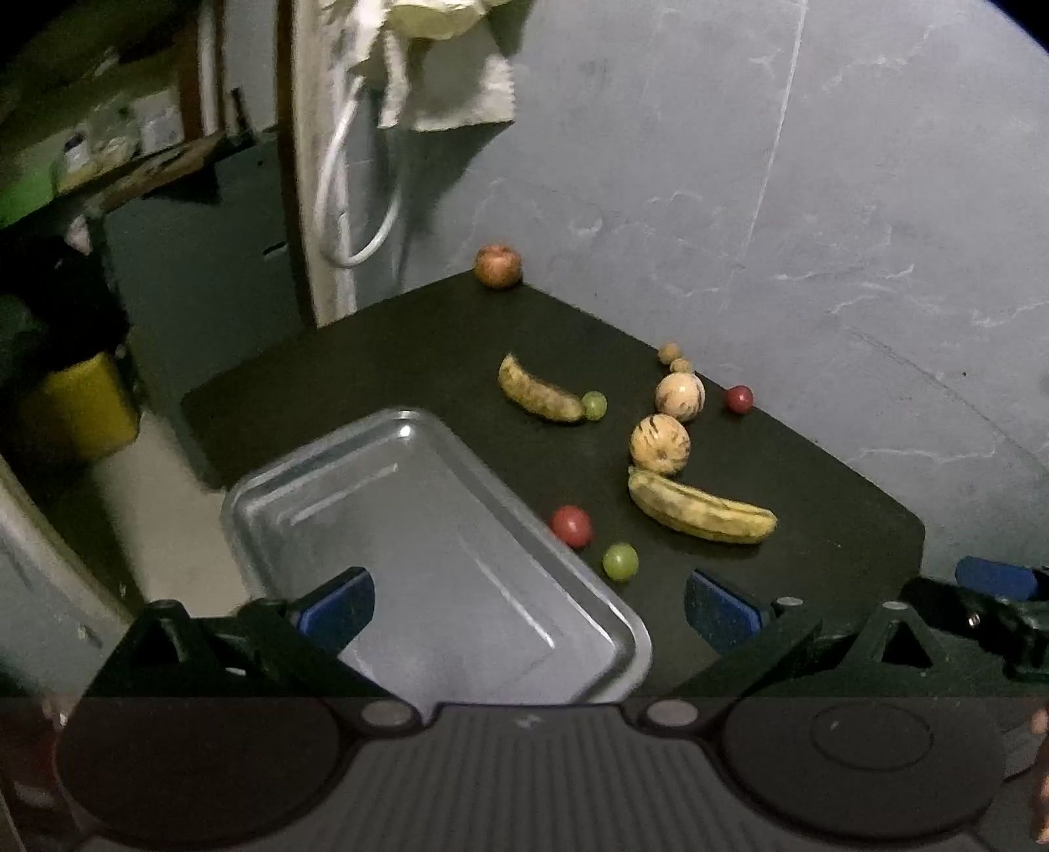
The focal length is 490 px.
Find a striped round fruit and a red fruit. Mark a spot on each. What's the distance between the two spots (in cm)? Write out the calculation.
Striped round fruit: pixel (659, 444), depth ≈ 39.4 cm
Red fruit: pixel (572, 526), depth ≈ 35.4 cm
Offset across the image ≈ 9.7 cm
Depth offset = 39.4 - 35.4 = 4.0 cm
Distance = √(offset across the image² + depth offset²) = √(9.7² + 4.0²) = 10.5 cm
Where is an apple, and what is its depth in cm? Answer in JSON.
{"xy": [497, 265], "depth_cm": 60.6}
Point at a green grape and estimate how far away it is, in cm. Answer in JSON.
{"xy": [620, 561], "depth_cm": 33.8}
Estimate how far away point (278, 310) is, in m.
1.111
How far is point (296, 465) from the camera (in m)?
0.375
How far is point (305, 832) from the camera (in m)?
0.034
